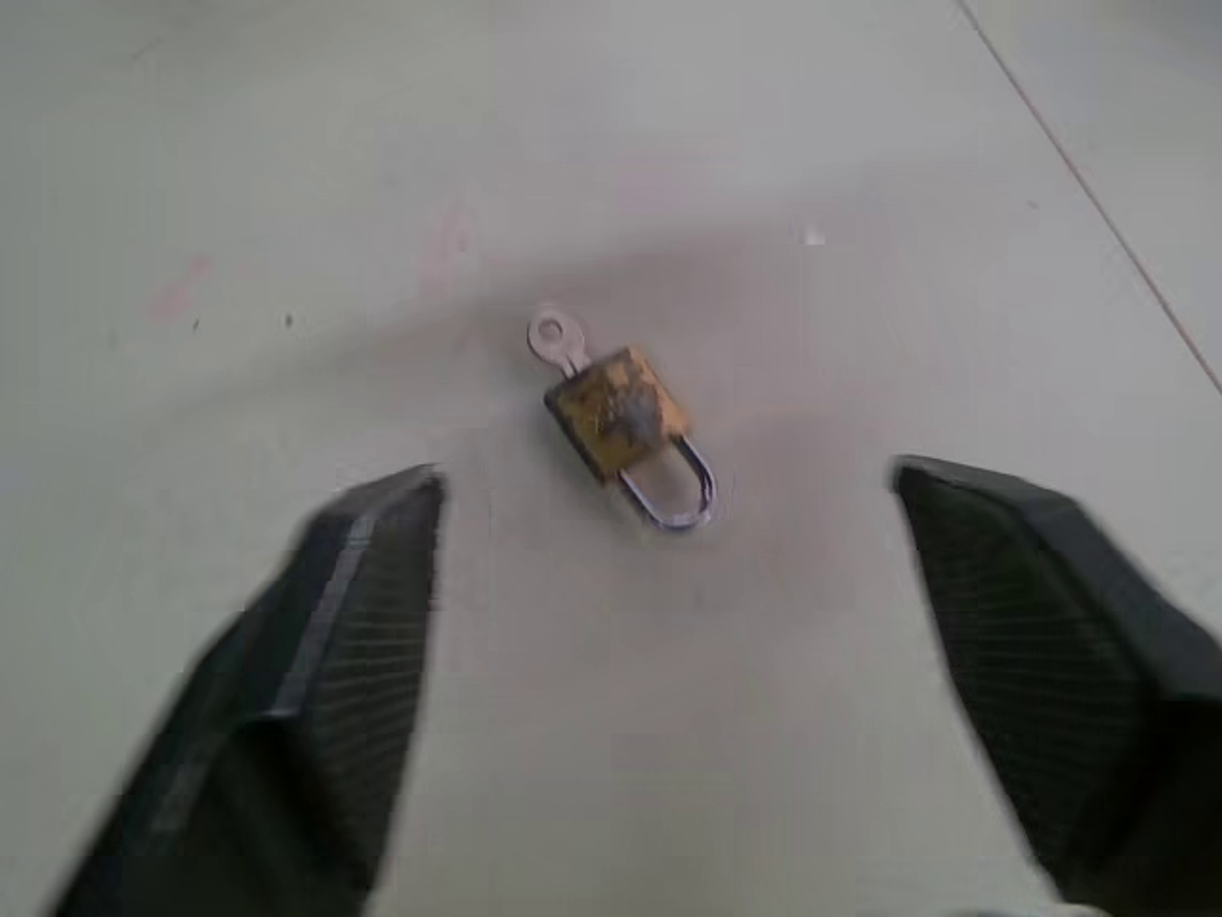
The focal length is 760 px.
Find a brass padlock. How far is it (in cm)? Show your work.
Location: (613, 409)
Endpoints: (545, 312), (697, 525)
Span in pixels = √((697 − 545)² + (525 − 312)²) = 262 px
Actual span ≈ 5.8 cm
Depth = focal length × actual span / span in pixels = 760 × 5.8 / 262 = 16.8 cm
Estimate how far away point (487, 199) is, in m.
0.181
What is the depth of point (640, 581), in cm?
14.2
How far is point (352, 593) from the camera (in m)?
0.068
